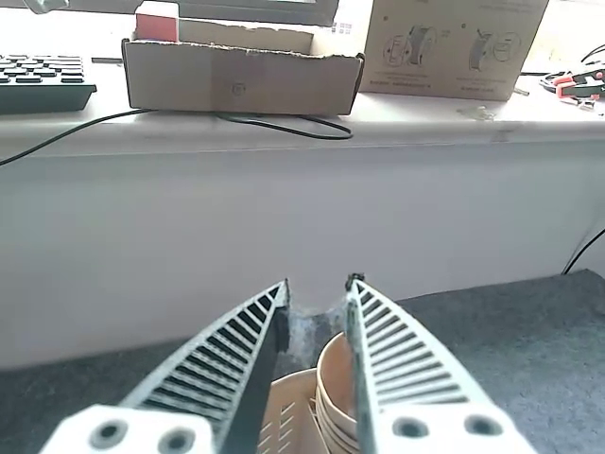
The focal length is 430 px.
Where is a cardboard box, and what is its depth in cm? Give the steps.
Position in the image: (240, 72)
Edges: (124, 62), (361, 72)
Size in the image = √((361 - 124)² + (72 - 62)²) = 237 px
True size ≈ 18.1 cm
Distance from the camera = focal length · true size / size in the image = 430 · 18.1 / 237 = 32.8 cm
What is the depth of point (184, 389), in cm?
9.0
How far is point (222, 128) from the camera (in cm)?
34.7
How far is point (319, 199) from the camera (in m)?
0.454
